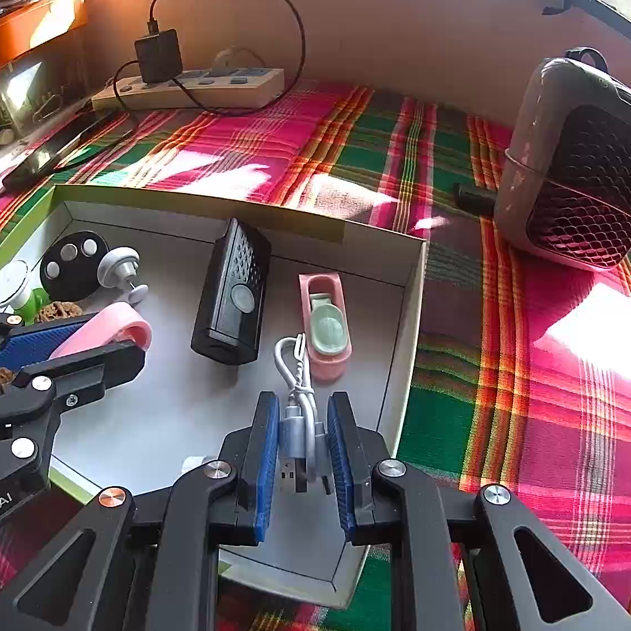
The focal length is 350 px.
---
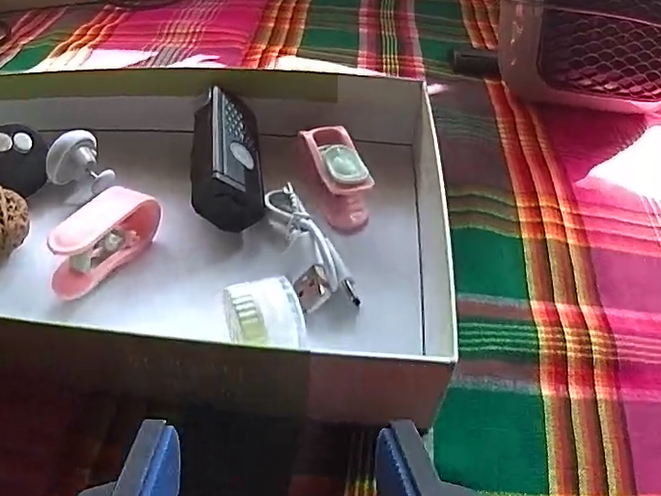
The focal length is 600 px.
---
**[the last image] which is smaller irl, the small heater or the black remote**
black remote

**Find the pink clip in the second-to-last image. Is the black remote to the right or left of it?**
left

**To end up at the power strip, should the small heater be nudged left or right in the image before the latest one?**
left

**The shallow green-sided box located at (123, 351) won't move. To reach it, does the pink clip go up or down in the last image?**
down

